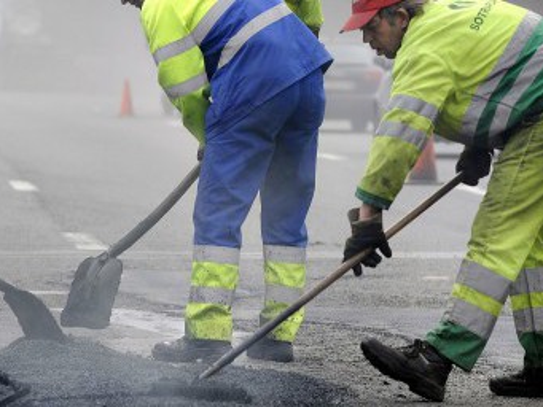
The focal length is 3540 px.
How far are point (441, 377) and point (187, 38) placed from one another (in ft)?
5.81

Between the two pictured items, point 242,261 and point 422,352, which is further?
point 242,261

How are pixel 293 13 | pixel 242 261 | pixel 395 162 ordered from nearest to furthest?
pixel 395 162
pixel 293 13
pixel 242 261

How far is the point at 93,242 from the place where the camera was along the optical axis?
65.5ft

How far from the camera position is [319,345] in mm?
12828

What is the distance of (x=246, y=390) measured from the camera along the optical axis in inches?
420

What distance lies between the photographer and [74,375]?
11096 millimetres

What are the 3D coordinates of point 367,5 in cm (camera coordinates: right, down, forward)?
(29, -61, 1086)

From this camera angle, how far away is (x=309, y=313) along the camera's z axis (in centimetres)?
1451

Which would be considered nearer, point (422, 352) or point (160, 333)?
point (422, 352)

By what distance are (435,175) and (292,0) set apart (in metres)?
16.2

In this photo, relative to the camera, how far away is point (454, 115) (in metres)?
10.8

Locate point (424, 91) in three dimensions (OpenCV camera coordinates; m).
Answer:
(0.45, -0.33, 10.55)

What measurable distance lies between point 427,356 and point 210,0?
1793 mm

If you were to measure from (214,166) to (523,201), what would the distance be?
4.87 feet

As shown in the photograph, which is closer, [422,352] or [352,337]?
[422,352]

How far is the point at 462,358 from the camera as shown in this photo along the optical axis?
424 inches

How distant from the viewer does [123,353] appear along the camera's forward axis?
12.3 metres

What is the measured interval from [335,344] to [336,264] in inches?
206

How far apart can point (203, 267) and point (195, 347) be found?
0.90 feet

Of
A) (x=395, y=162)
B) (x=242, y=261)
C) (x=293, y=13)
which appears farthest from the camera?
(x=242, y=261)

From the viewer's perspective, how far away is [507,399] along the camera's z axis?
10899 millimetres

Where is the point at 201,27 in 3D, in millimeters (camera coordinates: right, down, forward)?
(-236, -593, 11929)
